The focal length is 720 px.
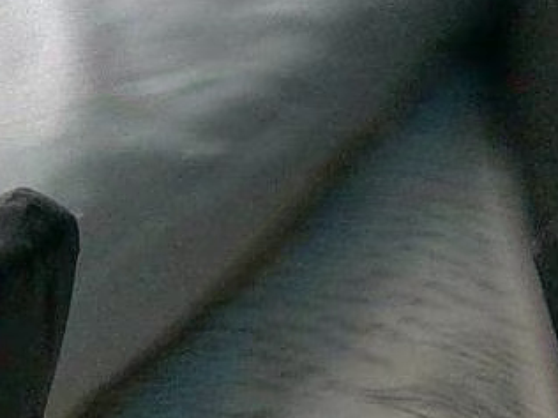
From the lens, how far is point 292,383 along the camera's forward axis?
0.370 m

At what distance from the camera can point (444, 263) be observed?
446 millimetres

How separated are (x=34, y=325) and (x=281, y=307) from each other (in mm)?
327

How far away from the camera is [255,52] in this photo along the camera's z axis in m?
0.352

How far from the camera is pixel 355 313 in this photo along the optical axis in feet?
1.345

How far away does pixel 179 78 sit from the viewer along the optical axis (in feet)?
1.040

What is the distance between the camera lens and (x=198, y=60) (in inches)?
12.93

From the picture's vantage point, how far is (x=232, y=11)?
356mm

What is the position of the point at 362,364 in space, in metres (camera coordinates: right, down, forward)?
(0.044, 0.082, 0.384)

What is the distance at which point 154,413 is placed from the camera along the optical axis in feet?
1.150

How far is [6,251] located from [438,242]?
40.5cm

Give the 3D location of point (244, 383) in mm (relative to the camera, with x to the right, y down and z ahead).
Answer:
(-18, 89, 368)

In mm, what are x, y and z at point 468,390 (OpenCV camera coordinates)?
(97, 94, 378)

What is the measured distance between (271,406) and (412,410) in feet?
0.233

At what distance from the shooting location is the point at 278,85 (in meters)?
0.356
